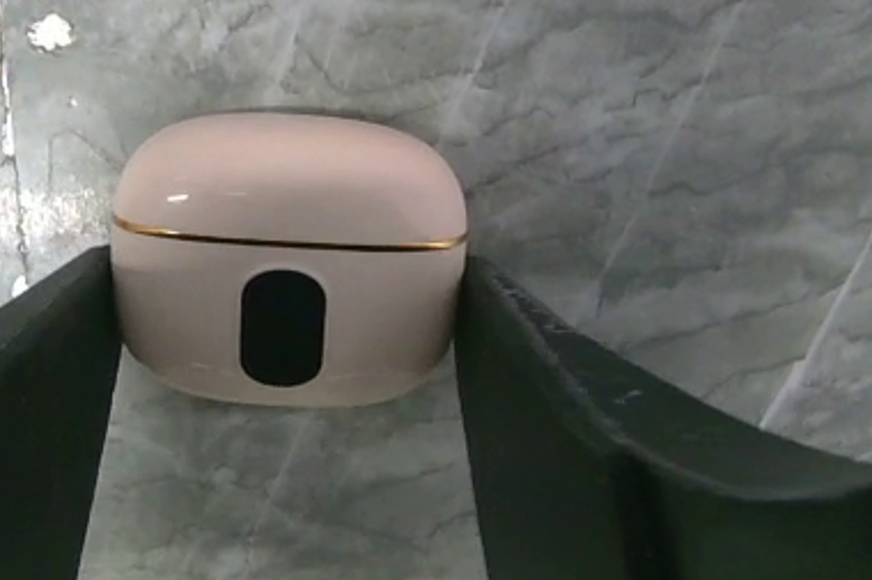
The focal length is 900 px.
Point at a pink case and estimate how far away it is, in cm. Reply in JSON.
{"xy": [287, 260], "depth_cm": 12.8}
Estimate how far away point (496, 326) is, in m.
0.114
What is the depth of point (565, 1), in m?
0.141
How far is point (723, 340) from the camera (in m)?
0.156
